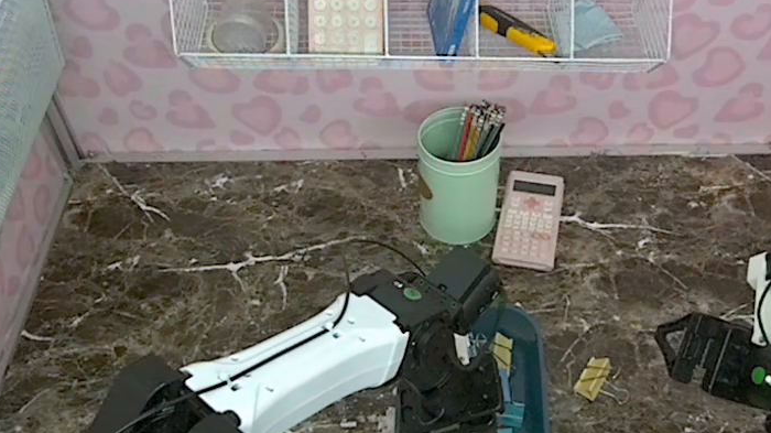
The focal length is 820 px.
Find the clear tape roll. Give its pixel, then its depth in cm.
(229, 34), 99.0 cm
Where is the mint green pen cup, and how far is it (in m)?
(460, 205), 1.110 m
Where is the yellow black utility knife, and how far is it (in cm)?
(498, 19), 99.7 cm
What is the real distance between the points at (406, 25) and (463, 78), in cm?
17.8
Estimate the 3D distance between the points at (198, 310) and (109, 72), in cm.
37.1
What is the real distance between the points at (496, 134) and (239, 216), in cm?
38.6
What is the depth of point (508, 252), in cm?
110.1
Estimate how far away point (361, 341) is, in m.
0.603
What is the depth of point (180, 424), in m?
0.527
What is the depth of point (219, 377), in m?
0.519
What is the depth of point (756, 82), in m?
1.181
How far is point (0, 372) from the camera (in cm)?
107.0
